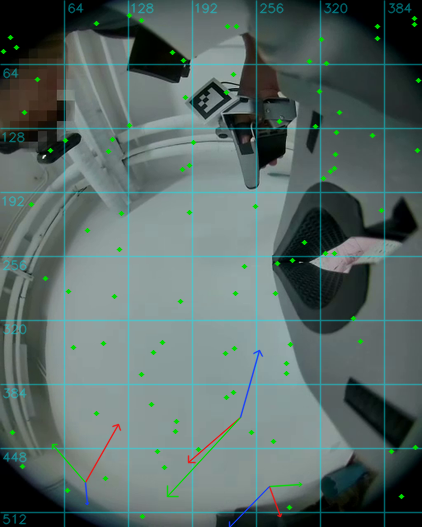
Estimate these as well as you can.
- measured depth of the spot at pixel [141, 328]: 43 cm
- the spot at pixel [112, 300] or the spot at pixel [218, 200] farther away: the spot at pixel [218, 200]
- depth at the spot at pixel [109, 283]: 52 cm
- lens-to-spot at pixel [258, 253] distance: 55 cm
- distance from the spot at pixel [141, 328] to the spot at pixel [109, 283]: 30 cm
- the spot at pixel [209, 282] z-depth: 51 cm
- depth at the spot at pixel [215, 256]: 56 cm
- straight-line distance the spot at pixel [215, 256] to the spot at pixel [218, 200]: 41 cm
